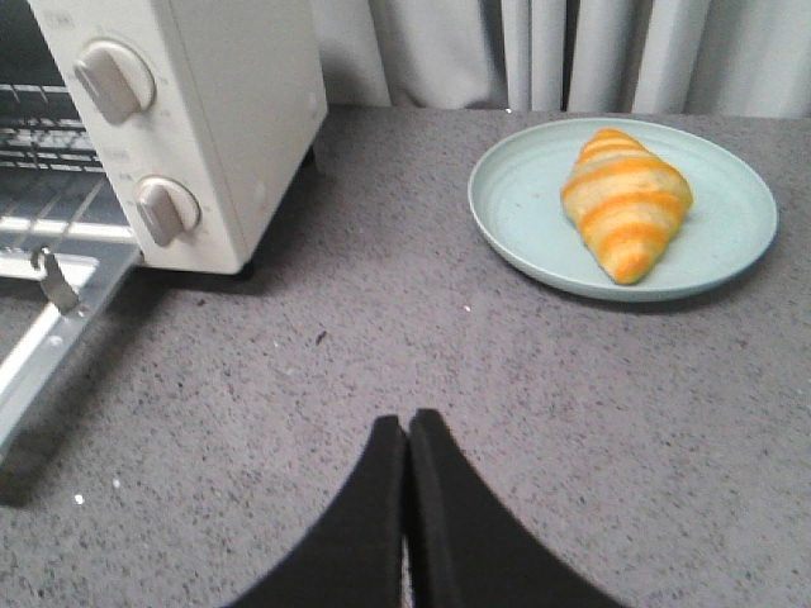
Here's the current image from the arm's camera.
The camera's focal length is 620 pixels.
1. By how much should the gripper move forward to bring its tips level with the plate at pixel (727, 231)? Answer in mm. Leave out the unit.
311
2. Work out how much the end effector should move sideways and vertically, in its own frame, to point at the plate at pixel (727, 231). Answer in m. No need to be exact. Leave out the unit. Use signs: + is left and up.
(-0.22, -0.04)
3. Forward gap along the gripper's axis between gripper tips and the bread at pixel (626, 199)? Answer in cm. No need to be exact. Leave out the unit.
29
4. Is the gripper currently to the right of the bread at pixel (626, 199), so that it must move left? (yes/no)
no
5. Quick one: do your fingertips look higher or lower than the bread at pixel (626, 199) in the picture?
lower
